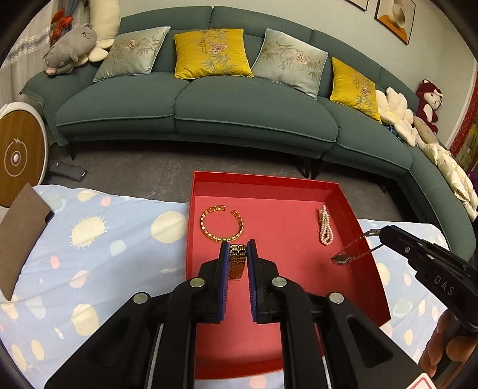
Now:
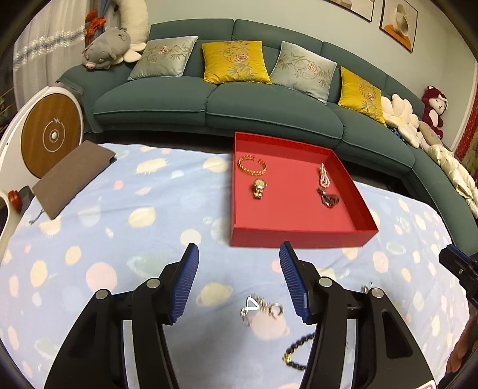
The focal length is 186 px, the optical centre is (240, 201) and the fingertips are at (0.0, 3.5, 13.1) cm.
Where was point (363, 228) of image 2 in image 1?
[373, 307]
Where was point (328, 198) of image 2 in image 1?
[333, 265]
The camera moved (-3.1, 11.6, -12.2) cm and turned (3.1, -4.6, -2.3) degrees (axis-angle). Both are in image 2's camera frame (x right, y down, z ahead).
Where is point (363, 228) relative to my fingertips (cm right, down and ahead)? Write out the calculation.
Match in image 1: (373, 307)
Lens distortion: too large to triangulate
Depth: about 27.9 cm
Right of the camera: about 22.4 cm
Down from the camera: about 4.9 cm
From the fingertips = (right, down, depth) - fingertips = (22.4, 4.9, 27.9) - (0.0, 3.5, 13.1) = (22.4, 1.4, 14.8) cm
Would closing now pinch that exact spot? no
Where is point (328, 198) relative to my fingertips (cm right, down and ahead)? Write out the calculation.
Match in image 1: (333, 265)
Lens distortion: too large to triangulate
Depth: about 33.3 cm
Right of the camera: about 17.2 cm
Down from the camera: about -0.6 cm
From the fingertips = (right, down, depth) - fingertips = (17.2, -0.6, 33.3) - (0.0, 3.5, 13.1) = (17.2, -4.1, 20.2) cm
Would closing now pinch that exact spot? no
